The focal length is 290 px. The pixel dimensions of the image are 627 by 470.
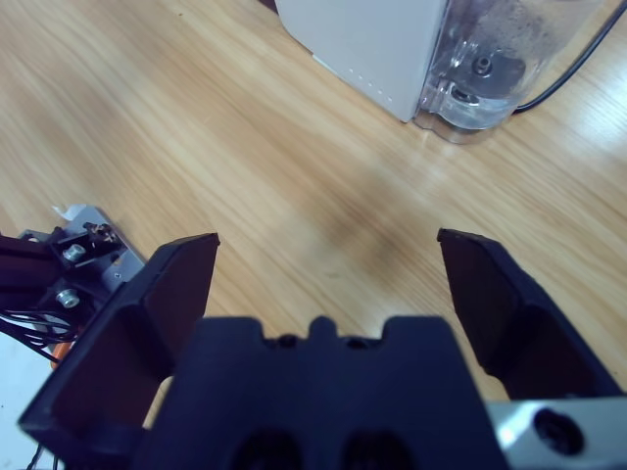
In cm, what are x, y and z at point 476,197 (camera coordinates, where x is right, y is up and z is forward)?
(13.6, 4.5, 25.6)

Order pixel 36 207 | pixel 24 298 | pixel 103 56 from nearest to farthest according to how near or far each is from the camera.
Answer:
pixel 24 298
pixel 36 207
pixel 103 56

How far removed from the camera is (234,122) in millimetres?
298

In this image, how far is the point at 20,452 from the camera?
0.900ft

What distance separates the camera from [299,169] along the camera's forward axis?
0.28 metres

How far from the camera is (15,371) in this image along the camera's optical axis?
289 millimetres

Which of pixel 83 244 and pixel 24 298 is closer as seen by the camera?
pixel 24 298

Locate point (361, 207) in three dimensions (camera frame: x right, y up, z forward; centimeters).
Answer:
(3.6, 3.8, 26.8)

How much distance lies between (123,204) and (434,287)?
314mm

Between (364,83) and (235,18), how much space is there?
179 mm

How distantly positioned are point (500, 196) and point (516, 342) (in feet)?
0.71

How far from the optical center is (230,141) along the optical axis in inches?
11.64

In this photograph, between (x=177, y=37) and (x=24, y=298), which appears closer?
(x=24, y=298)

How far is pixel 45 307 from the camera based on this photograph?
0.788 ft

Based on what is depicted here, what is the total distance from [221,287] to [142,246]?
0.310ft

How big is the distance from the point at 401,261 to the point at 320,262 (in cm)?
7.1

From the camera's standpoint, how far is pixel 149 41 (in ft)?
1.08

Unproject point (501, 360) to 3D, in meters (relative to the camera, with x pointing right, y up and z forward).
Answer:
(0.052, -0.032, 0.083)

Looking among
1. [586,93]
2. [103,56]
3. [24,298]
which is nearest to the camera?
[24,298]

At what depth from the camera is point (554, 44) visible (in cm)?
15.7

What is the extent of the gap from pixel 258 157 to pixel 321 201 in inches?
3.15

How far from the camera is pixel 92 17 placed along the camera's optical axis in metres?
0.35

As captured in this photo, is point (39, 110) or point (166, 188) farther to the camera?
point (39, 110)
